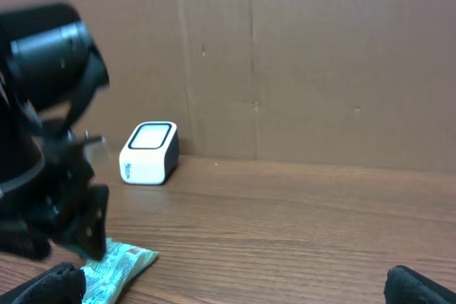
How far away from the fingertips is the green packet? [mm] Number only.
284
